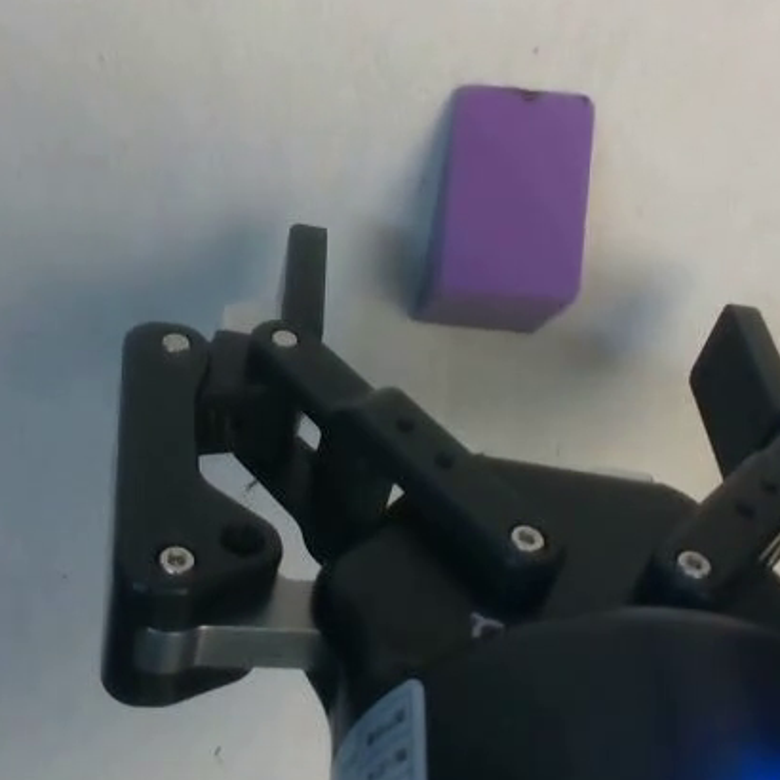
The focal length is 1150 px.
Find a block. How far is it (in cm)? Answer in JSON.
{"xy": [505, 269], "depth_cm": 24.0}
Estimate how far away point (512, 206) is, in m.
0.238
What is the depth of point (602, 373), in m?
0.286
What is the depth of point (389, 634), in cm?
13.3
